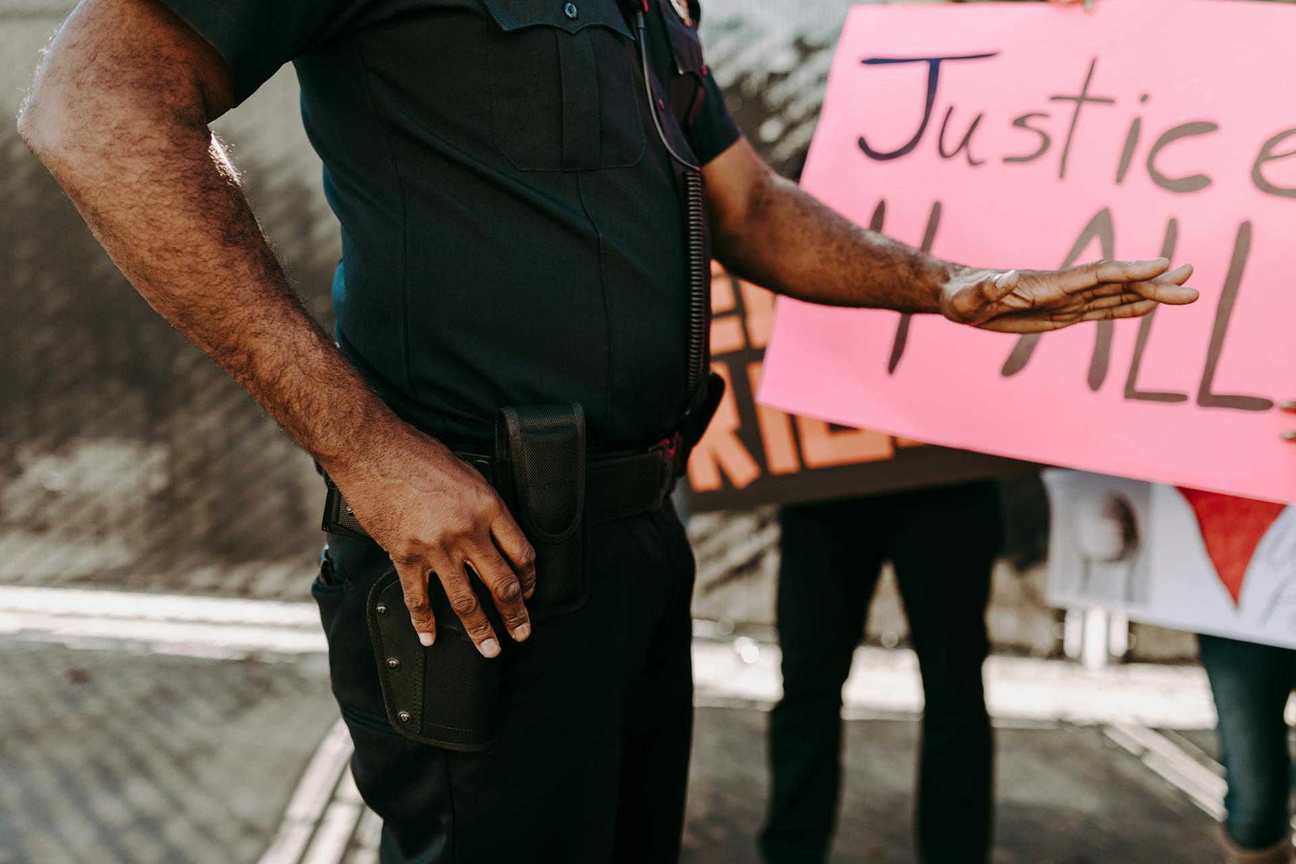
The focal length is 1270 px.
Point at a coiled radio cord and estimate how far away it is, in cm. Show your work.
Location: (692, 237)
Endpoints: (638, 8), (692, 400)
Span in the image = √((692 - 638)² + (400 - 8)²) = 396 px
Real span ≈ 40.2 cm
Depth = focal length × real span / span in the image = 1270 × 40.2 / 396 = 128.9 cm
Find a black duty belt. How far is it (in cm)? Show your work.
Location: (600, 487)
Endpoints: (325, 508), (680, 472)
Span in the image = √((680 - 325)² + (508 - 472)²) = 357 px
Real span ≈ 34.1 cm
Depth = focal length × real span / span in the image = 1270 × 34.1 / 357 = 121.3 cm
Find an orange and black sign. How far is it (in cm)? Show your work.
Location: (794, 442)
Endpoints: (712, 367), (1022, 470)
Span in the image = √((1022 - 712)² + (470 - 367)²) = 327 px
Real span ≈ 47.8 cm
Depth = focal length × real span / span in the image = 1270 × 47.8 / 327 = 185.6 cm
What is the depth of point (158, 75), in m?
1.00
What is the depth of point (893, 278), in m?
1.41
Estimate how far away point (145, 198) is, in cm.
98.4
